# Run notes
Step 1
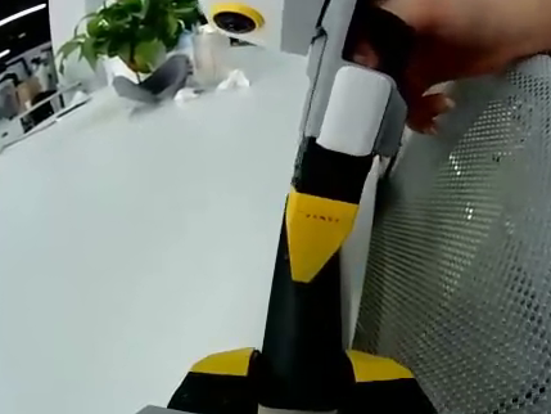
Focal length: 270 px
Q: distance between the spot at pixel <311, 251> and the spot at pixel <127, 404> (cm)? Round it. ~13 centimetres.
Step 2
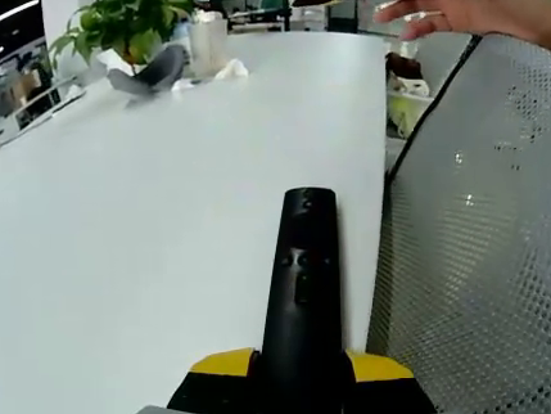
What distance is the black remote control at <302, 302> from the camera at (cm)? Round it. ~12 centimetres.
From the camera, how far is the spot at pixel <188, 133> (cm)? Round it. ~32 centimetres.
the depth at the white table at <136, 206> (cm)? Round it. ~22 centimetres.
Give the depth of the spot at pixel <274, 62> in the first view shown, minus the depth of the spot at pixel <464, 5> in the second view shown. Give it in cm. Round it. 60 centimetres.
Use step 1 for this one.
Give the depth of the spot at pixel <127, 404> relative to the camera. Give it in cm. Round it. ~10 centimetres.
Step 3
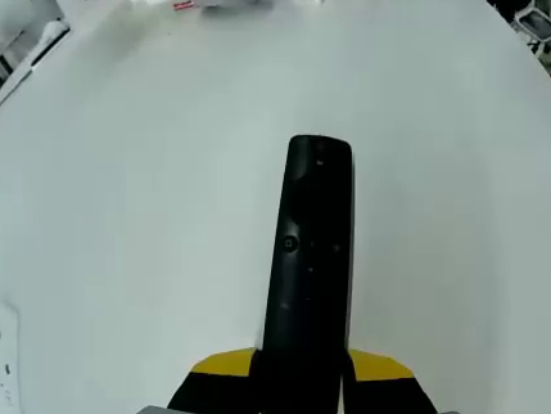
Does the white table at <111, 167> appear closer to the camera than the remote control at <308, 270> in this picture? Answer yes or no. No.
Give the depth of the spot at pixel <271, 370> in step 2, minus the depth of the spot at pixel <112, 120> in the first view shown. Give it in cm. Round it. -37 centimetres.
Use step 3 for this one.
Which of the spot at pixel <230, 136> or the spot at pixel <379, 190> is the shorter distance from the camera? The spot at pixel <379, 190>.
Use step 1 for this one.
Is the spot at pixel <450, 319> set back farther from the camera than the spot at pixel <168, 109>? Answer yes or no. No.
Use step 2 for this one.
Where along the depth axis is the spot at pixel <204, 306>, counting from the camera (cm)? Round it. ~15 centimetres.
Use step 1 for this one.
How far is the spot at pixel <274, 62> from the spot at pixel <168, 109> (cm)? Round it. ~42 centimetres.
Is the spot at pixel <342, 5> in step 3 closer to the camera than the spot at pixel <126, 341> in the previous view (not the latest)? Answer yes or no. No.
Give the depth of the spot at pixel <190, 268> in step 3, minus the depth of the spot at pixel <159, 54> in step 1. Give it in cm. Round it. -35 centimetres.
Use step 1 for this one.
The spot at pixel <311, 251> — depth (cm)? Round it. ~12 centimetres.
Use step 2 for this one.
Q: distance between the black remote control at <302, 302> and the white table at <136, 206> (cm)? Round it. ~18 centimetres.
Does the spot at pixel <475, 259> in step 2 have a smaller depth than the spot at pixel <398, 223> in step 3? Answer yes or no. Yes.
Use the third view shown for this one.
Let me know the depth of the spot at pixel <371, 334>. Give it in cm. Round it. ~12 centimetres.
